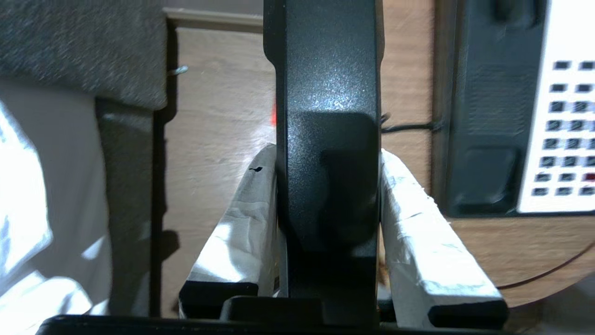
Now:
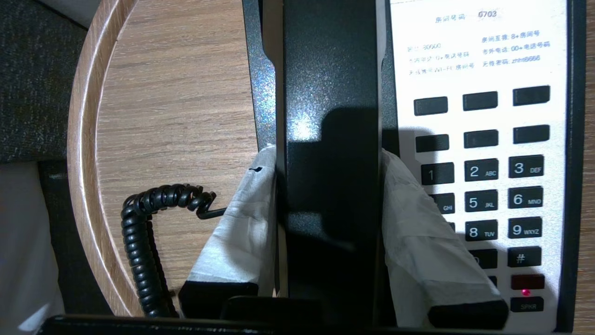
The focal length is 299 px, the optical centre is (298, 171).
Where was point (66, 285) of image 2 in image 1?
[109, 223]
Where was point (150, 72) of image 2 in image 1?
hidden
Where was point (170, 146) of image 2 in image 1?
hidden
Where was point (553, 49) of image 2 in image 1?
out of view
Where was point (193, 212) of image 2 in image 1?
hidden
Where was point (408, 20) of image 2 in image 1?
[552, 14]
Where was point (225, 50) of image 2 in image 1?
[400, 15]
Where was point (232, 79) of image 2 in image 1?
[403, 37]
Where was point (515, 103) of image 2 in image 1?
out of view
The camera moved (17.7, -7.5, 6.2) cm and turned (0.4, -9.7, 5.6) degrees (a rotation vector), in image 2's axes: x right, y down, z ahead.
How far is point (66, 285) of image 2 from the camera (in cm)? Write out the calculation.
In image 1: (109, 223)
Lens distortion: small
With the camera's turn undone = (109, 223) rotated by (-0.4, 9.7, -5.6) degrees = (179, 235)
Disparity in x = 179 − 66 = 113 px
Pixels from centre = 179 − 298 = -119 px
Depth = (focal length × move right − pixels from centre × move ahead) ÷ disparity = (299 × 17.7 − (-119) × 6.2) ÷ 113 = (5292.3 − (-737.8)) ÷ 113 = 6030.1 ÷ 113 = 53.4 cm
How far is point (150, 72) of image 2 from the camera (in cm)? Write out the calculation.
In image 1: hidden, so can't triangulate
Depth ≈ 20.6 cm
